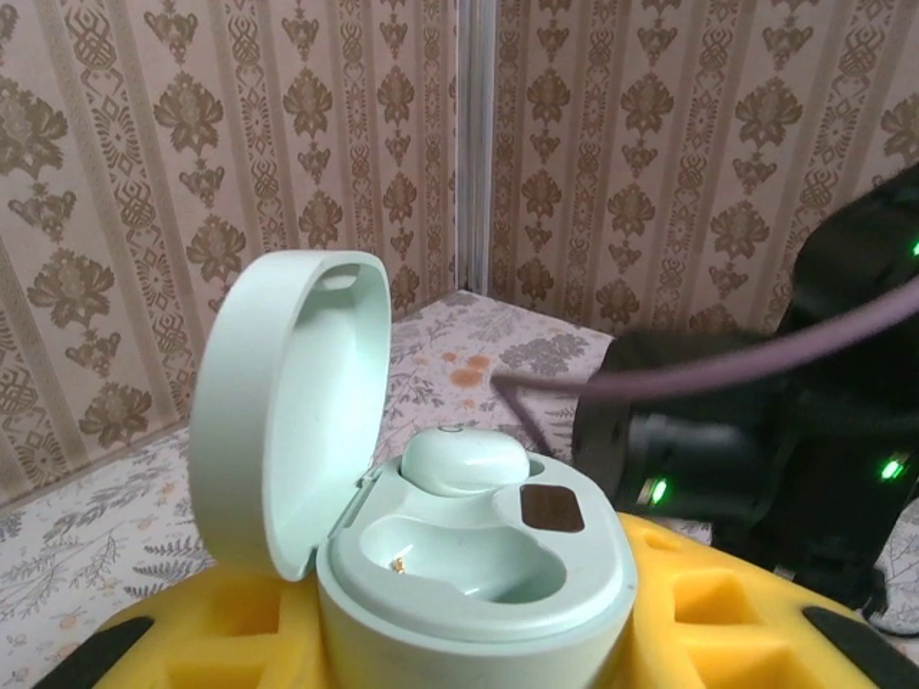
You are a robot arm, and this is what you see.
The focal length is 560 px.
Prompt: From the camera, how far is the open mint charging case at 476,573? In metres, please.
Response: Around 0.07 m

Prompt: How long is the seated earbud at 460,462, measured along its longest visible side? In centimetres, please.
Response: Around 2 cm

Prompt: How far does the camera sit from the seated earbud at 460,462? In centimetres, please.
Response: Around 9 cm

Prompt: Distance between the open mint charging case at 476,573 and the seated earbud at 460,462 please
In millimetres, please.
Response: Around 20 mm

